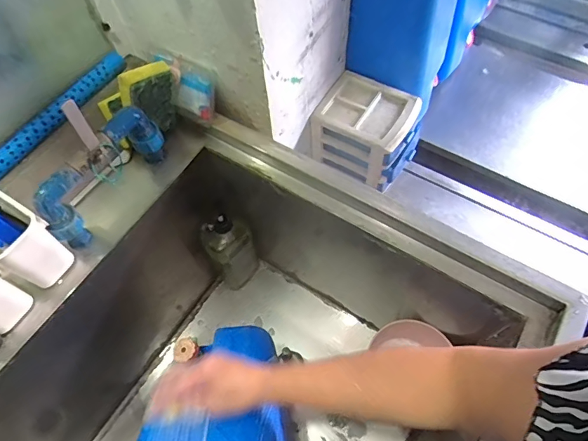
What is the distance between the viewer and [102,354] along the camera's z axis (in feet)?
2.92

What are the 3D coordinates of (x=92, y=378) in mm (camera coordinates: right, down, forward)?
(-418, 328, 877)

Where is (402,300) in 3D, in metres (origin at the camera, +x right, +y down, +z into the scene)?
(0.239, 0.177, 0.929)

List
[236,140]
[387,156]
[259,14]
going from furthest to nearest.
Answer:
[387,156], [236,140], [259,14]

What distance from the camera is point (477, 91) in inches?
39.38

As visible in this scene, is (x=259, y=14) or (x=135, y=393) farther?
(x=135, y=393)

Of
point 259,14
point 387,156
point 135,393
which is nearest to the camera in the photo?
point 259,14

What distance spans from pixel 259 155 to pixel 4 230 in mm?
344

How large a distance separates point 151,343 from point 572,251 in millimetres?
894

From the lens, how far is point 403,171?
35.58 inches

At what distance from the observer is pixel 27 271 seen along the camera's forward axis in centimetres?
51.3

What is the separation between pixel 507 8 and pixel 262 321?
1.10 meters

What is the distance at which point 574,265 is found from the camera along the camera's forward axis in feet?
2.75

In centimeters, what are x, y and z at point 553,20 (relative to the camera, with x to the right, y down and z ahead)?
(72.8, -56.1, 118.5)

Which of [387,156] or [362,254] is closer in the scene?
[387,156]

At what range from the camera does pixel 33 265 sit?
0.52m

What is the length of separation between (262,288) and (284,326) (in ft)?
0.33

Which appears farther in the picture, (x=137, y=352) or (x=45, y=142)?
(x=137, y=352)

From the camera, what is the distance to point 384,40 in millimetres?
799

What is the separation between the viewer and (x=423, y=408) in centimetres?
41.8

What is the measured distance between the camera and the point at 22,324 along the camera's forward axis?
55.3cm

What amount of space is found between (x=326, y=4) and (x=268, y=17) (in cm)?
16.7

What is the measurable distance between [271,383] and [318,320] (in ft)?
1.62
